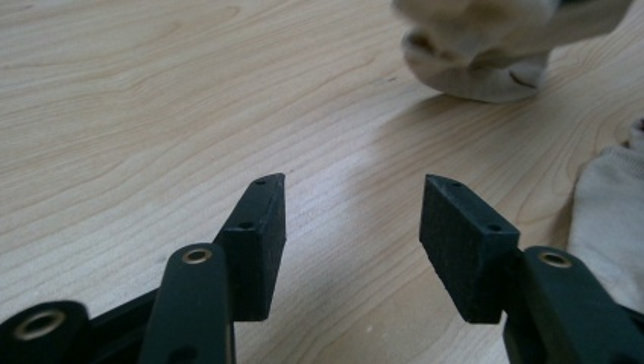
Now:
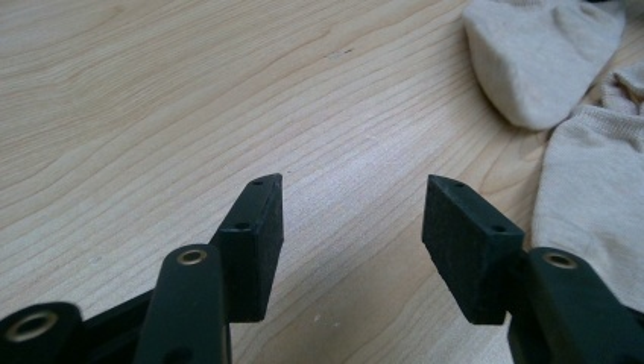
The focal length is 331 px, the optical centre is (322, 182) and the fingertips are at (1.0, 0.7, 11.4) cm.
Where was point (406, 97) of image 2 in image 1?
[447, 127]
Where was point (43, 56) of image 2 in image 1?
[108, 64]
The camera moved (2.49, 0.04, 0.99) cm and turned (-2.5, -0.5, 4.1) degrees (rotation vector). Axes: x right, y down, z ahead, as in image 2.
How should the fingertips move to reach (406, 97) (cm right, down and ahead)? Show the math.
In image 1: (447, 127)
Lens distortion: small
Without the rotation = (447, 127) rotated by (2.5, 0.5, -4.1) degrees = (447, 103)
Parallax in x = 447 - 406 = 41 px
Pixels from centre = 447 - 322 = 125 px
Depth = (focal length * move right - pixels from centre * move ahead) / parallax = (331 * 2.49 - 125 * 0.99) / 41 = (824.19 - 123.75) / 41 = 700.44 / 41 = 17.1 cm
Right of the camera = (x - centre x) * depth / focal length = (406 - 322) * 17.1 / 331 = 4.3 cm
Down from the camera = (y - centre y) * depth / focal length = (97 - 182) * 17.1 / 331 = -4.4 cm
From the fingertips = (right, down, depth) - fingertips = (4.3, -4.4, 17.1) - (1.0, 0.7, 11.4) = (3.3, -5.1, 5.7) cm
Between the fingers? no
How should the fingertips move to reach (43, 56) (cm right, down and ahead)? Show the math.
In image 1: (108, 64)
Lens distortion: small
Without the rotation = (108, 64) rotated by (2.5, 0.5, -4.1) degrees = (100, 64)
Parallax in x = 100 - 43 = 57 px
Pixels from centre = 100 - 322 = -222 px
Depth = (focal length * move right - pixels from centre * move ahead) / parallax = (331 * 2.49 - (-222) * 0.99) / 57 = (824.19 - (-219.78)) / 57 = 1043.97 / 57 = 18.3 cm
Right of the camera ≈ -15.6 cm
Down from the camera ≈ -7.0 cm
From the fingertips = (right, down, depth) - fingertips = (-15.6, -7.0, 18.3) - (1.0, 0.7, 11.4) = (-16.6, -7.7, 6.9) cm
Between the fingers? no
